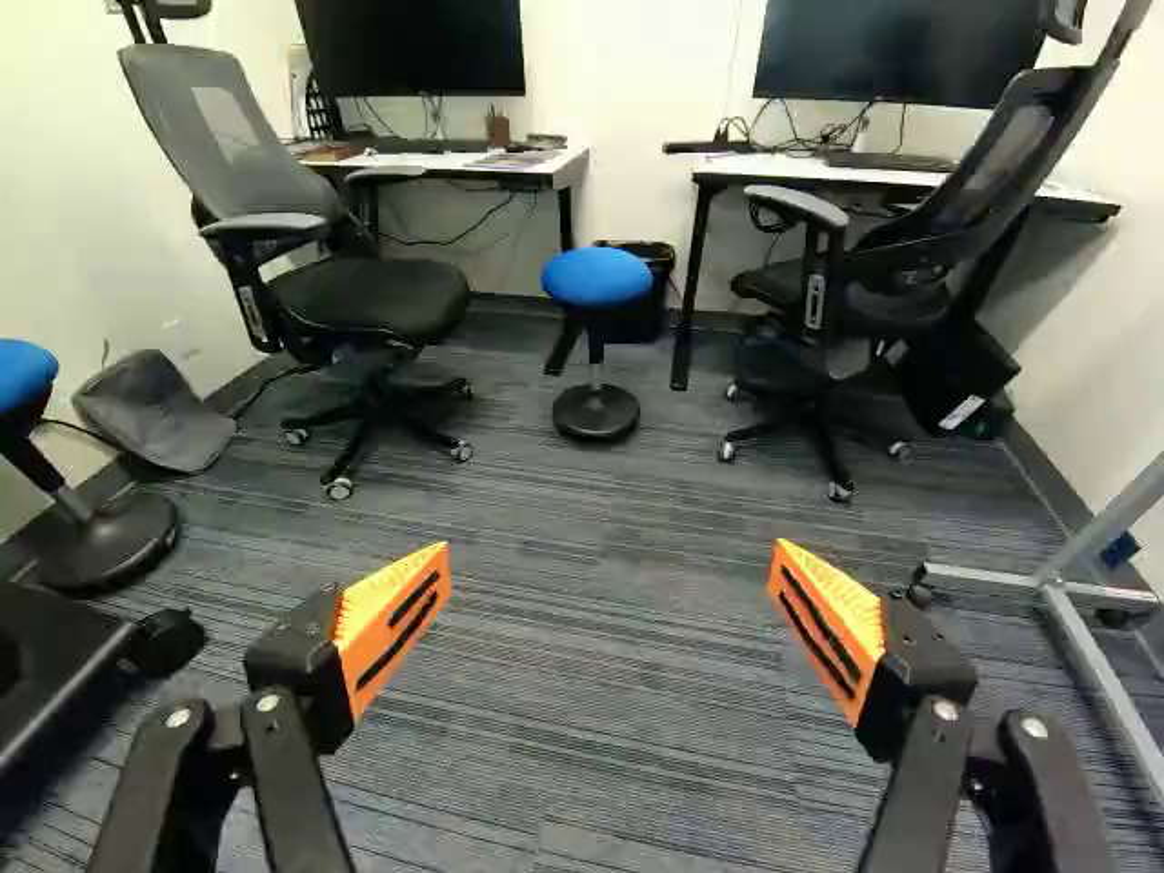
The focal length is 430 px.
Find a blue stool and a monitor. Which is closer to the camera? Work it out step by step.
Blue stool: pixel (592, 282), depth: about 117.4 cm
Monitor: pixel (943, 53), depth: about 132.1 cm
Comparison: 117.4 < 132.1
Closer: blue stool
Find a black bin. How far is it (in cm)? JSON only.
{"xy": [637, 322], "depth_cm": 200.8}
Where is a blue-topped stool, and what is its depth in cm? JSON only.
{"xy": [115, 541], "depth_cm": 108.7}
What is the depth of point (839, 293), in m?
1.045
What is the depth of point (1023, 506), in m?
1.324
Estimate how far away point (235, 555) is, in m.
1.179
